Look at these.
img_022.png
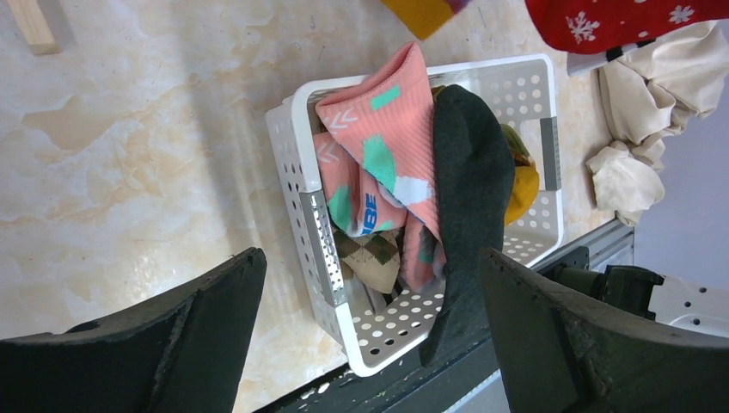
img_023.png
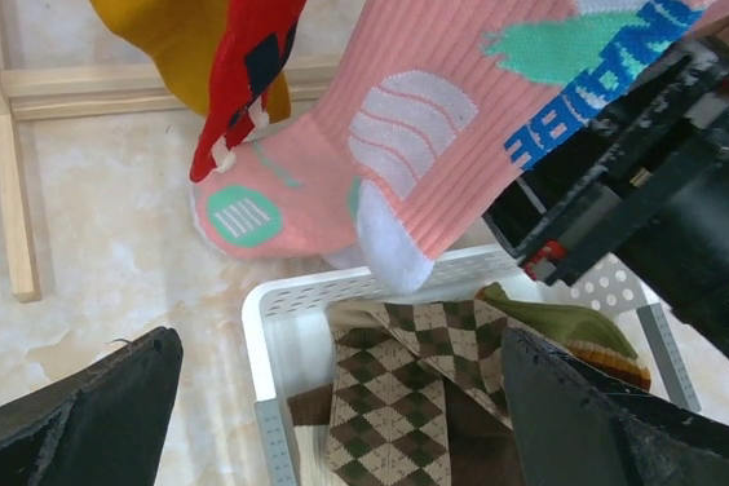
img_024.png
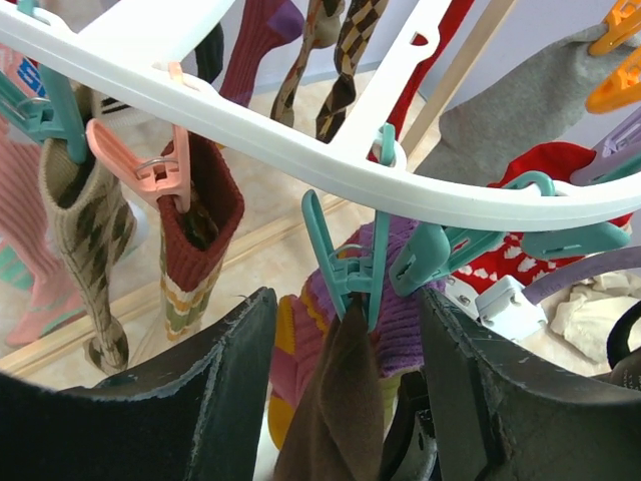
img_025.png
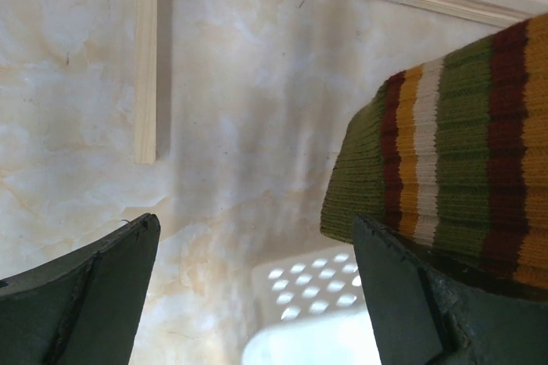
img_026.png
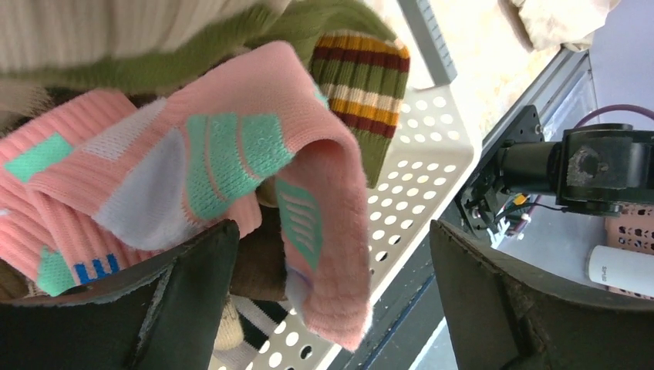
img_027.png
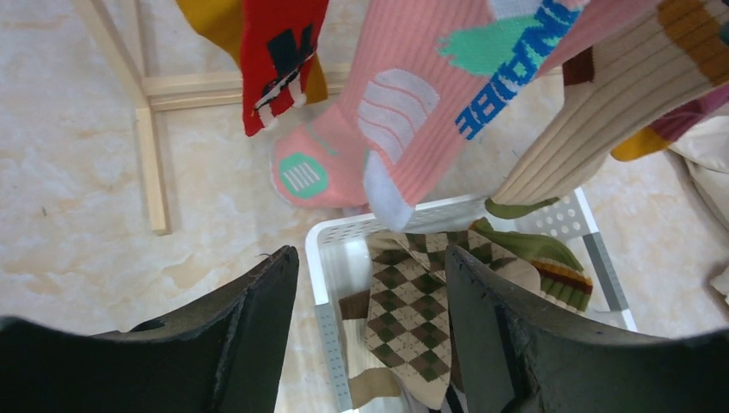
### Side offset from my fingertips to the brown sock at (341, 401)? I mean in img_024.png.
Left by 0.2 centimeters

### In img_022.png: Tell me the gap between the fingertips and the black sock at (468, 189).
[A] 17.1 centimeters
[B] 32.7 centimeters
[A]

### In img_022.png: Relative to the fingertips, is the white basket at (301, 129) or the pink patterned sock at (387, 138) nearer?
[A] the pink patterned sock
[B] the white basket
[B]

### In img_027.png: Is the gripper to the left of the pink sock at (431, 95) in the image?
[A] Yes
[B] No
[A]

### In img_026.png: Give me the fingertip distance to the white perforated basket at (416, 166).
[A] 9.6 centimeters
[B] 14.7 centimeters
[B]

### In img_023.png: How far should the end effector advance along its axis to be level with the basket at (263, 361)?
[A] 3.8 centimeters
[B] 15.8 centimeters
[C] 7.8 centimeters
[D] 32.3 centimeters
[C]

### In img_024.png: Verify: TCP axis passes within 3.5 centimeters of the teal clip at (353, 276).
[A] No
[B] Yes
[B]

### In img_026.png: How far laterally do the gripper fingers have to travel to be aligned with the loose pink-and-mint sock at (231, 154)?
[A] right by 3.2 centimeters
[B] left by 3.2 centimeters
[B]

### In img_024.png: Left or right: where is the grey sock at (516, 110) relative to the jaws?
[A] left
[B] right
[B]

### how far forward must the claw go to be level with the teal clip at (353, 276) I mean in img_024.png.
2.0 centimeters

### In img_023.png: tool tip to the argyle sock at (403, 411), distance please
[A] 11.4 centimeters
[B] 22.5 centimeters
[B]

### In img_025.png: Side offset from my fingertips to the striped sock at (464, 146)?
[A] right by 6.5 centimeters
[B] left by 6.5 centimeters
[A]

